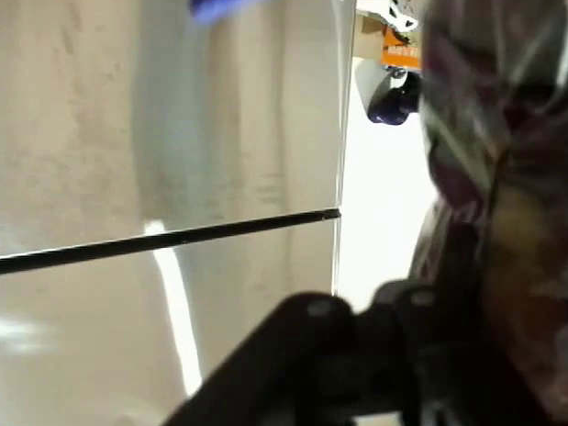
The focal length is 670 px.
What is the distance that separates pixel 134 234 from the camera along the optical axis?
3.358 feet

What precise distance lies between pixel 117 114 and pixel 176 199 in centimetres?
16.5

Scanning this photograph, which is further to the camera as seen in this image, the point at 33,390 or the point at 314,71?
the point at 314,71

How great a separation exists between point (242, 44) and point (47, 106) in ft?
1.027

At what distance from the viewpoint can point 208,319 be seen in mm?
1173

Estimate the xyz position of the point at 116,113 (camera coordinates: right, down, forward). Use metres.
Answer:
(-0.218, -0.133, 0.953)

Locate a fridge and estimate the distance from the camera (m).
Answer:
[164, 101], 0.999 m

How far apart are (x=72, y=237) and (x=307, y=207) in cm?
44.7

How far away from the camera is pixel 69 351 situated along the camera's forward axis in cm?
100.2

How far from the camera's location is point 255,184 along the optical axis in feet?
3.811

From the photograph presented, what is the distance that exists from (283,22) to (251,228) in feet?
1.141

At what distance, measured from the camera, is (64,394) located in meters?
1.018

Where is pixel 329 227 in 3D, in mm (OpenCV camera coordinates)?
(91, 28, 1324)

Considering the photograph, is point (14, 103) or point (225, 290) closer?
point (14, 103)

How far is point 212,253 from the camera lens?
1132 millimetres

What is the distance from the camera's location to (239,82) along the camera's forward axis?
1.080 meters

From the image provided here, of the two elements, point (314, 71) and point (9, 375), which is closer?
point (9, 375)

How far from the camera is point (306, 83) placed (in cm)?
118.1
